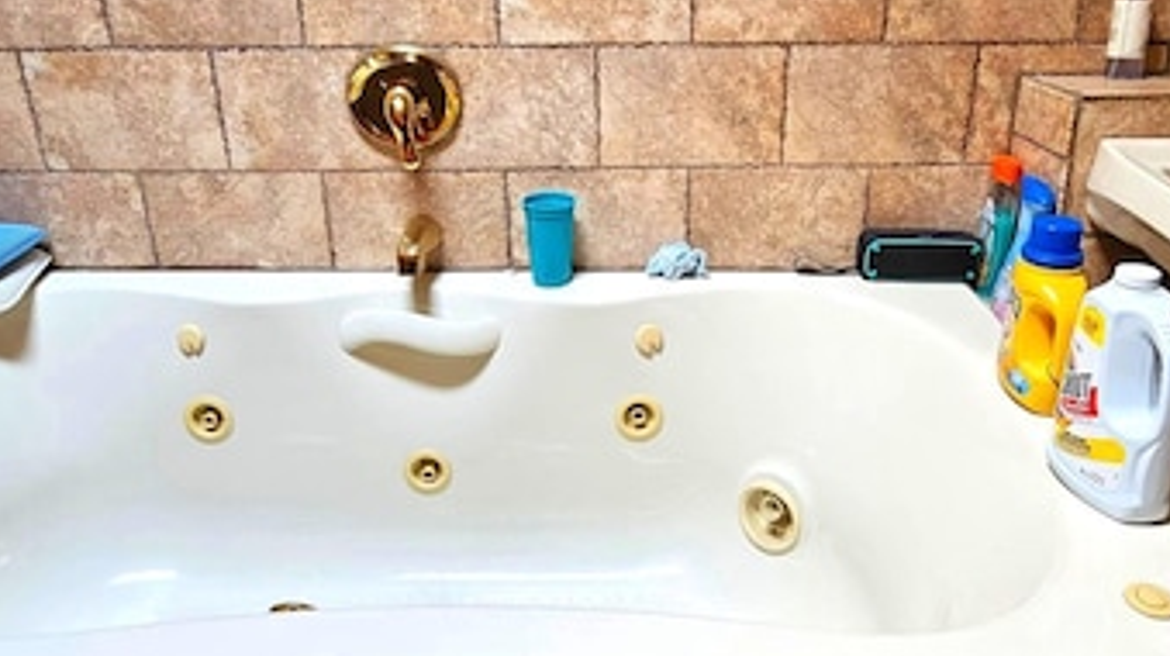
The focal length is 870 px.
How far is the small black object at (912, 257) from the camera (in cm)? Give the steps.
Edges: (856, 252), (985, 259)
Actual span ~ 19.9 cm
Apparent span = sqrt((985 - 856)**2 + (259 - 252)**2) = 129 px
Depth = focal length * actual span / apparent span = 870 * 19.9 / 129 = 134.2 cm
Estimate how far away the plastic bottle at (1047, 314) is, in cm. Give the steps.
Edges: (1065, 215), (1015, 404)
Actual span ~ 22.2 cm
Apparent span = sqrt((1065 - 1015)**2 + (404 - 215)**2) = 196 px
Depth = focal length * actual span / apparent span = 870 * 22.2 / 196 = 98.5 cm
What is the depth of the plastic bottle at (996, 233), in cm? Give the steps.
Edges: (1010, 152), (986, 298)
Actual span ~ 22.1 cm
Apparent span = sqrt((1010 - 986)**2 + (298 - 152)**2) = 148 px
Depth = focal length * actual span / apparent span = 870 * 22.1 / 148 = 129.9 cm
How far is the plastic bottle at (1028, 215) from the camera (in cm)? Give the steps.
Edges: (1043, 178), (1000, 320)
Actual span ~ 21.3 cm
Apparent span = sqrt((1043 - 1000)**2 + (320 - 178)**2) = 148 px
Depth = focal length * actual span / apparent span = 870 * 21.3 / 148 = 125.2 cm
